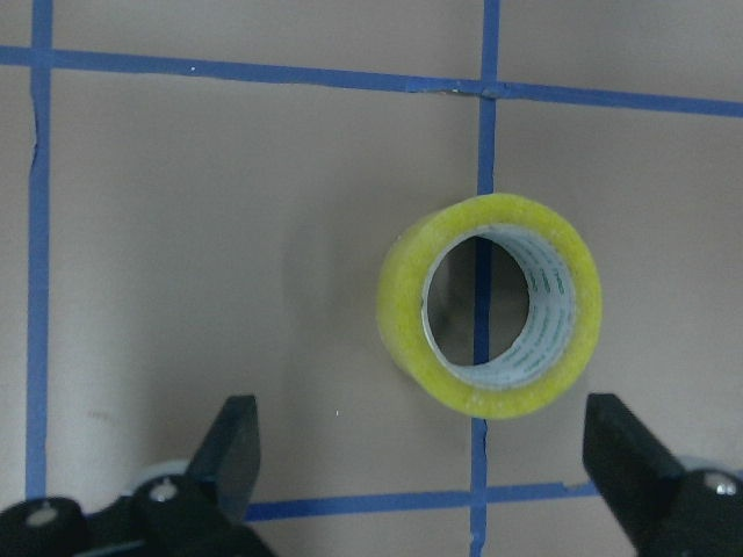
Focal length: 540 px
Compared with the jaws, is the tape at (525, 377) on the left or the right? The tape at (525, 377)? right.
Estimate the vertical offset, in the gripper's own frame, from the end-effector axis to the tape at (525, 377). It's 1.4 in down in the gripper's frame.
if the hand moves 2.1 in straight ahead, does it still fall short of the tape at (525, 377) Yes
